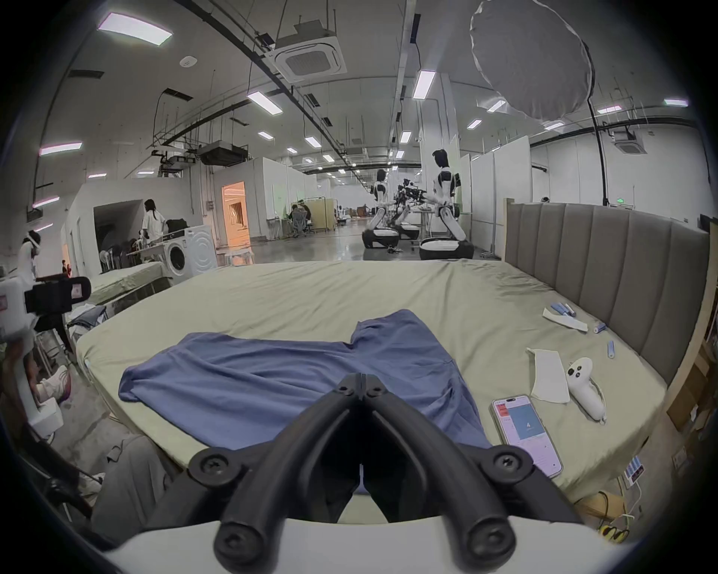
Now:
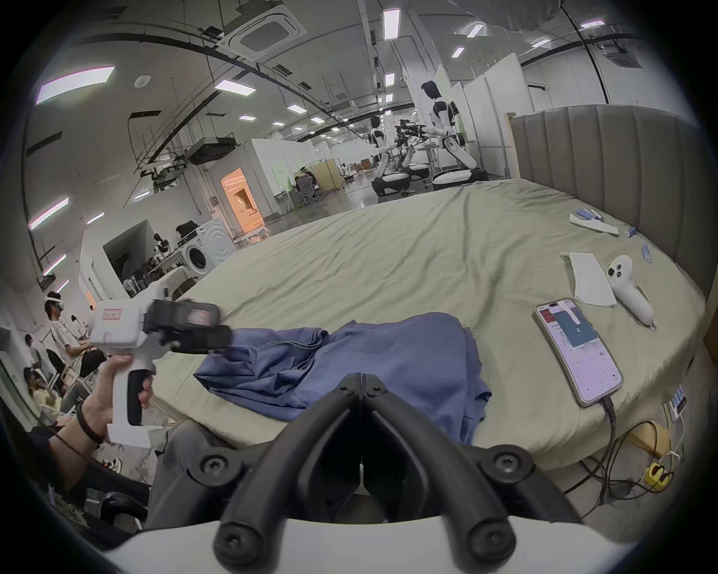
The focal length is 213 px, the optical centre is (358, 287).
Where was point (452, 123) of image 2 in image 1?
[452, 194]
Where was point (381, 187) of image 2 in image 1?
[371, 239]
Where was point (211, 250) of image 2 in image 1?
[193, 256]
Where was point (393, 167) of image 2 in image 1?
[386, 222]
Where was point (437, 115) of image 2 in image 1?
[440, 183]
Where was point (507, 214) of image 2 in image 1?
[485, 300]
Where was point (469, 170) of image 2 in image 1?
[457, 242]
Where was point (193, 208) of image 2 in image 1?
[188, 205]
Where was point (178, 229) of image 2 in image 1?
[168, 222]
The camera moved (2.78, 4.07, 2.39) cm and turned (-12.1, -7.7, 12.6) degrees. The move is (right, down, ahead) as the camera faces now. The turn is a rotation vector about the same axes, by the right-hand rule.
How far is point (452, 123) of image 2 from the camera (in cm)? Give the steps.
In image 1: (452, 194)
Lens distortion: too large to triangulate
Depth by eye: about 184.7 cm
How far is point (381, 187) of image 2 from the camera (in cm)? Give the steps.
In image 1: (371, 239)
Lens distortion: too large to triangulate
Depth by eye: about 373.8 cm
